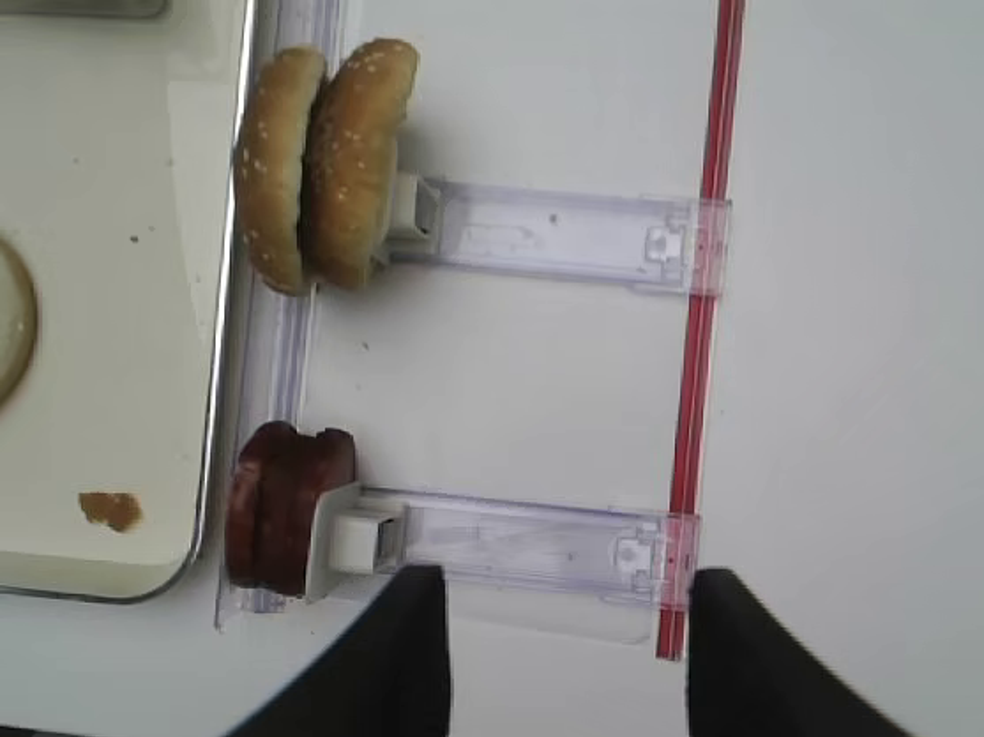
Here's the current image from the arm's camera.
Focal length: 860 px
Input: How far laterally do the gripper fingers have to travel to be aligned with the seeded bun @ x=276, y=115, in millimetres?
Output: left by 87
Input: Would moving the gripper 420 mm in its pointing direction leave it still before the seeded bun @ x=276, y=115?
Output: no
Input: Up or down in my own frame, to aim at the seeded bun @ x=276, y=115?
Output: up
